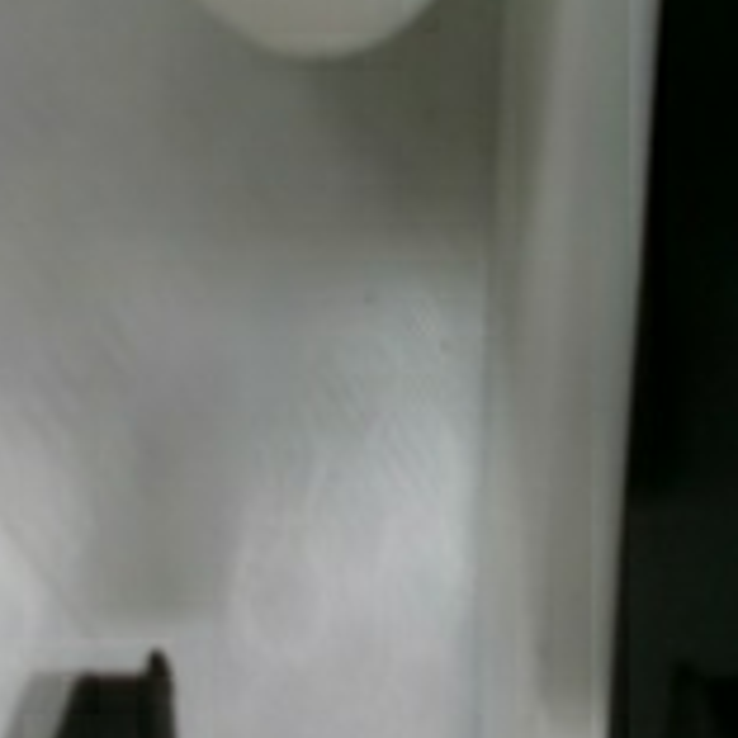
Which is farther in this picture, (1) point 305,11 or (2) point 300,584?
(2) point 300,584

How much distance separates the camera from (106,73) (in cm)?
8.9

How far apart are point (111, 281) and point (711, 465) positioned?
0.245 ft

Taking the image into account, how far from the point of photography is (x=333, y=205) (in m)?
0.093

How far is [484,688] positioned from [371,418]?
0.025 metres

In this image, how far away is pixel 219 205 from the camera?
3.65 inches

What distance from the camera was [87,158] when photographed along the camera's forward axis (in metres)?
0.091

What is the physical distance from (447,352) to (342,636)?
28 millimetres

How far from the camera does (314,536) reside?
103 mm

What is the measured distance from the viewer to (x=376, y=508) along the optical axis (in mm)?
102

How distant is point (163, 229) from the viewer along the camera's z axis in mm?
93

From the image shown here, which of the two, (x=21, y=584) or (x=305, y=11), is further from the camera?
(x=21, y=584)

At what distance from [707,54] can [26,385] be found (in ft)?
0.291

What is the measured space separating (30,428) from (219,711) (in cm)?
3.4

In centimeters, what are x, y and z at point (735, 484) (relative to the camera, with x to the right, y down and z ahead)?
(4.4, 0.8, 9.0)

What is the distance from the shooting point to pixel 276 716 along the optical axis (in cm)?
10.8

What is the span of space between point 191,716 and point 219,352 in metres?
0.032

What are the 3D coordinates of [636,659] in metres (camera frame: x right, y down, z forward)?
(0.033, 0.020, 0.094)

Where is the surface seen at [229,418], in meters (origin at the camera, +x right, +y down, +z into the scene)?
(-0.018, 0.004, 0.099)

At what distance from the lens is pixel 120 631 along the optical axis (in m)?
0.105
